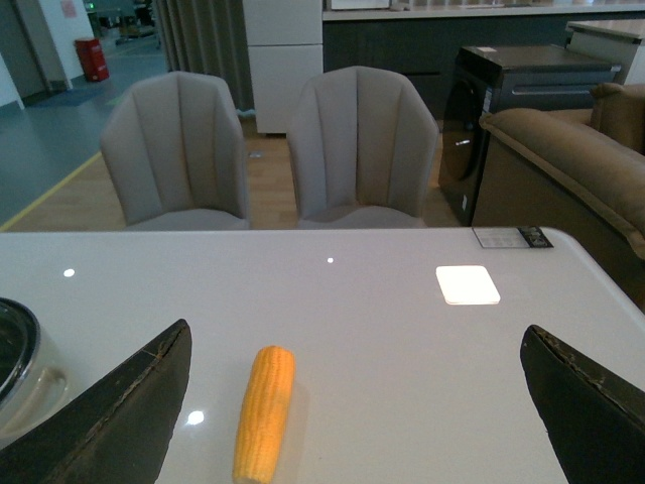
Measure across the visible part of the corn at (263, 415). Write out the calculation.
Actual size ≈ 4.9 cm
Edge pixels: (241, 411), (287, 420)
Size in the image = √((287 - 241)² + (420 - 411)²) = 47 px
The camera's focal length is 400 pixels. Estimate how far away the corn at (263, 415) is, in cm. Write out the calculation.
Depth = focal length · actual size / size in the image = 400 · 4.9 / 47 = 41.7 cm
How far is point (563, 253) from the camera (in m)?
0.77
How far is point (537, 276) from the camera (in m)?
0.70
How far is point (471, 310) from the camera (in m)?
0.63
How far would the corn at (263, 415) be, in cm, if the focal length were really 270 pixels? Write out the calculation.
Depth = focal length · actual size / size in the image = 270 · 4.9 / 47 = 28.1 cm
